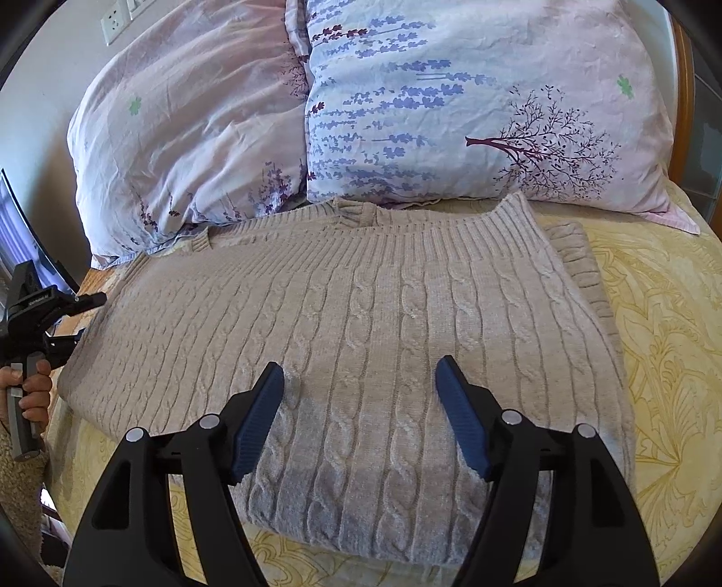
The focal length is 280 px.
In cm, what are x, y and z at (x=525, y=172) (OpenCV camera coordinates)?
(13.3, -9.7, 18.0)

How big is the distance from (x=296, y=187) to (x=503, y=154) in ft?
0.661

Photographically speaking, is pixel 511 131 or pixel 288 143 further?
pixel 288 143

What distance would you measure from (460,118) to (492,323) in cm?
15.5

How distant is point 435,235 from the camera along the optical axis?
0.629 ft

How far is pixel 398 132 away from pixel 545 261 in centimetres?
14.5

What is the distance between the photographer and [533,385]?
0.098m

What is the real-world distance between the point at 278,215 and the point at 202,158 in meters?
0.117

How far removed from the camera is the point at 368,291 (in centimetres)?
16.1

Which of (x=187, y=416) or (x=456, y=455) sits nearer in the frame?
(x=456, y=455)

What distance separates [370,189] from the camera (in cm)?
22.8

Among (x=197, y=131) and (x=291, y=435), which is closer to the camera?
(x=291, y=435)

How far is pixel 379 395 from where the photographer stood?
11.5cm

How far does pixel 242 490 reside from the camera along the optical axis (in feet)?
0.304

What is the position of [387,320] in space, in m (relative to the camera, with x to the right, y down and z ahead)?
(0.014, 0.014, 0.142)

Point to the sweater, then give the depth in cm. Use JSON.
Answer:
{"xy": [361, 316], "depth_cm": 14.8}

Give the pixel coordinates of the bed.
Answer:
[668,325]

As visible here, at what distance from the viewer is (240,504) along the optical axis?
3.48 inches

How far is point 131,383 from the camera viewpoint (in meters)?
0.142
